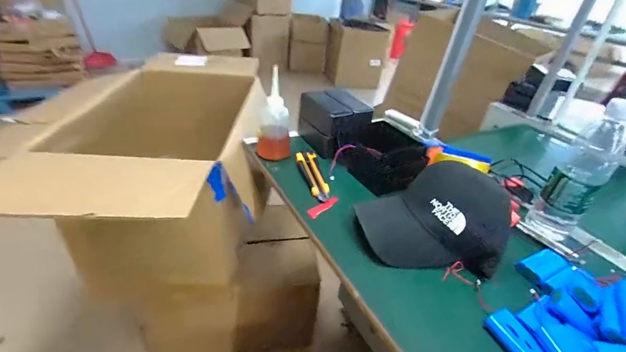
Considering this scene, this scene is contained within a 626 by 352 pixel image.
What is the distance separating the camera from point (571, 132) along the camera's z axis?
884 millimetres

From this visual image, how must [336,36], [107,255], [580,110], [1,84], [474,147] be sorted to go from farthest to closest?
[336,36] > [1,84] > [474,147] > [107,255] > [580,110]

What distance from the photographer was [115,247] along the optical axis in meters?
0.975

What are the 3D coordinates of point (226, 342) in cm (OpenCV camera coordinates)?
(-27.6, 53.4, 107.7)

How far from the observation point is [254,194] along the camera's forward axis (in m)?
0.726

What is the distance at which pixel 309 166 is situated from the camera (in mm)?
634

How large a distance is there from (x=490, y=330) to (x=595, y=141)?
27.69 inches

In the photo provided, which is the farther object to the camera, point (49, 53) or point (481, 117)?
point (49, 53)

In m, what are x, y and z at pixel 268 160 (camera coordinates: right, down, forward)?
(-0.090, -0.031, 0.672)

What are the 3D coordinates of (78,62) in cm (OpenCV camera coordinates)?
(-154.8, -74.9, 221.3)

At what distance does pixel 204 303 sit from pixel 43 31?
2.063 m

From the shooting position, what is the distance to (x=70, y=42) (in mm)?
2150

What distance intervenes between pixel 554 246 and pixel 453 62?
0.385 m

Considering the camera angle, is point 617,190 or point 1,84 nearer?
point 617,190

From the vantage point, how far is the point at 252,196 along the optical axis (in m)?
0.725

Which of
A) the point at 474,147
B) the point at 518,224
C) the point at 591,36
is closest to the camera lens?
the point at 518,224

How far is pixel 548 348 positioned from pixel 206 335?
3.162 ft

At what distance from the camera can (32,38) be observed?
2.029m

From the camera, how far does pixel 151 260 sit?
1.028 metres

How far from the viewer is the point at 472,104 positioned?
106.0 cm

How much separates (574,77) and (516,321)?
2.619ft

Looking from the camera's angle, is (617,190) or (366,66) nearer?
(617,190)

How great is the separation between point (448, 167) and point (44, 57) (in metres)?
2.540
